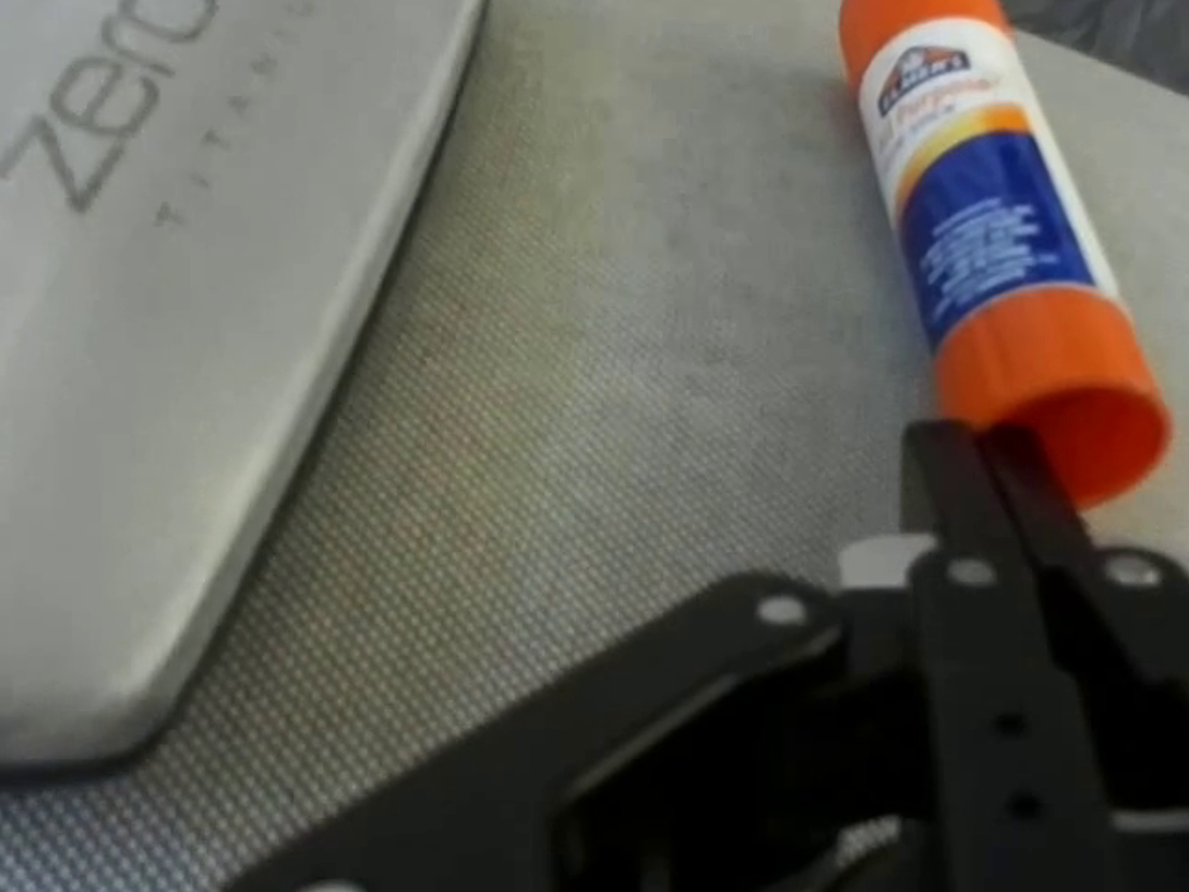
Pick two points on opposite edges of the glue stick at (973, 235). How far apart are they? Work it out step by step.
True span: about 2.6 cm
Opposite edges: (904, 263), (1078, 194)
Apparent span = sqrt((1078 - 904)^2 + (263 - 194)^2) = 187 px
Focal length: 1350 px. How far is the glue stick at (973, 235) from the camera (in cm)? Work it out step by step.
Depth = focal length * true span / apparent span = 1350 * 2.6 / 187 = 18.8 cm
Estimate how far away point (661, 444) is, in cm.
18.1
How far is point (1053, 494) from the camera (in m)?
0.147
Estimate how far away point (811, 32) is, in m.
0.252
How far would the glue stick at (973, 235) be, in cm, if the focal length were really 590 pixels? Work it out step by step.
Depth = focal length * true span / apparent span = 590 * 2.6 / 187 = 8.2 cm
